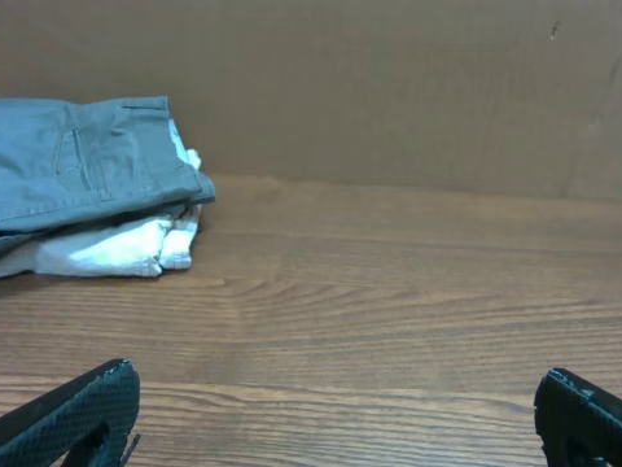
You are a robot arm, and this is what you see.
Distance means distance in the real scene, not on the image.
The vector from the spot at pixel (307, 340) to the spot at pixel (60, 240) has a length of 22.8cm.
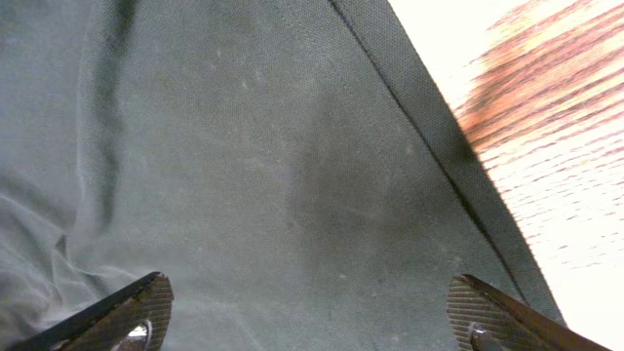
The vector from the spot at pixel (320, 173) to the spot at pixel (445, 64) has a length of 6.9cm.
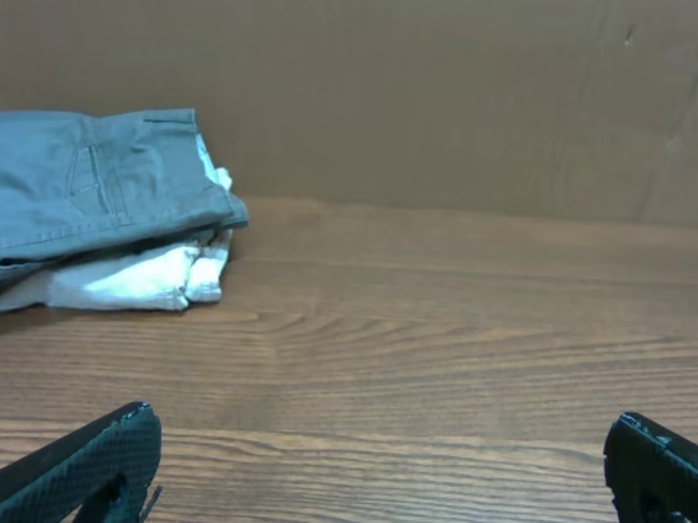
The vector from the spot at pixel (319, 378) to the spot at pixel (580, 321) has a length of 24.4cm.
